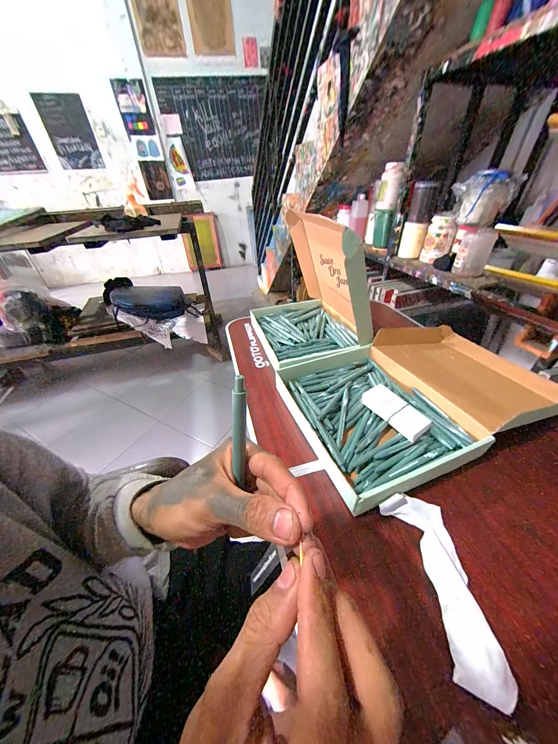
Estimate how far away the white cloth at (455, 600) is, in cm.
29.2
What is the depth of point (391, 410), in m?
0.447
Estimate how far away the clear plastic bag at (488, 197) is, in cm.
81.0
